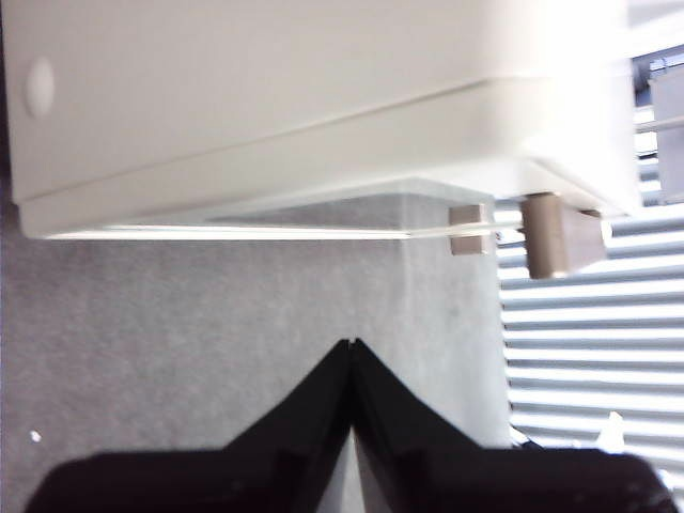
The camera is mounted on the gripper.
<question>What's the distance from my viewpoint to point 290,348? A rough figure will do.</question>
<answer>About 13 inches.</answer>
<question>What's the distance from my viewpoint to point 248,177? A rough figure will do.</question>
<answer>About 4 inches.</answer>
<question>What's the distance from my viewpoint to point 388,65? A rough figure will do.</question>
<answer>About 3 inches.</answer>
